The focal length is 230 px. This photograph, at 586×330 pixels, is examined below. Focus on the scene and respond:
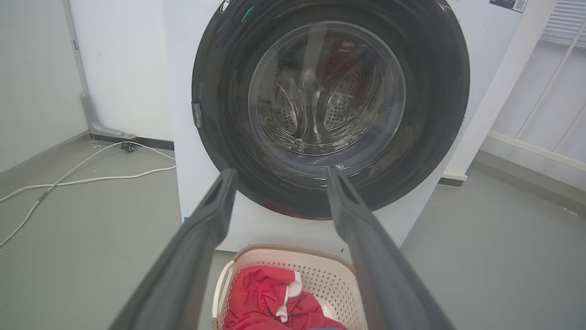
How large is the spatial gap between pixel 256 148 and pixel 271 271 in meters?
0.288

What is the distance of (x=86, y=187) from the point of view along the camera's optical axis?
844 mm

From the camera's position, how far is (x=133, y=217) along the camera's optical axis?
0.755 meters

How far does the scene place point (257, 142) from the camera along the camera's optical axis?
48.8cm

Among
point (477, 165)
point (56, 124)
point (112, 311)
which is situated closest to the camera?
point (112, 311)

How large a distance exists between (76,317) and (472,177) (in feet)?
6.161

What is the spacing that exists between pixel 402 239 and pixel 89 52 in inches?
54.94

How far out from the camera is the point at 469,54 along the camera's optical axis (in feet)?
1.257

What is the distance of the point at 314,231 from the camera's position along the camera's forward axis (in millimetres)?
601

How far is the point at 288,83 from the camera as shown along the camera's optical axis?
46.2cm

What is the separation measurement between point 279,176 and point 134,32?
919mm

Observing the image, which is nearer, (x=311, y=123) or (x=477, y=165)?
(x=311, y=123)

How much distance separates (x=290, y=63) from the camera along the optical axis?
43.4 centimetres

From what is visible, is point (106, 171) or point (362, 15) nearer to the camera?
point (362, 15)

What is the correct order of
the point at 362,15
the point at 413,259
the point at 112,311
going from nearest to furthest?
the point at 362,15 < the point at 112,311 < the point at 413,259

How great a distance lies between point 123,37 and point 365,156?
106.6 cm

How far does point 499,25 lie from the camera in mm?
360

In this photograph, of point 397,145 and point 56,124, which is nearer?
point 397,145

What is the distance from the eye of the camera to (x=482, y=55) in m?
0.384

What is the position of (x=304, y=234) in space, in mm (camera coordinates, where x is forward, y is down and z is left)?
(609, 205, -37)

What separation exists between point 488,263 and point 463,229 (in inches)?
6.53

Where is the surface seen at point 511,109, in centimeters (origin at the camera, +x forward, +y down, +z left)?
(140.3, -32.6, -145.8)

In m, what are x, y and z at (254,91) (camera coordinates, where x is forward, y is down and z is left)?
(0.452, -0.136, 0.073)
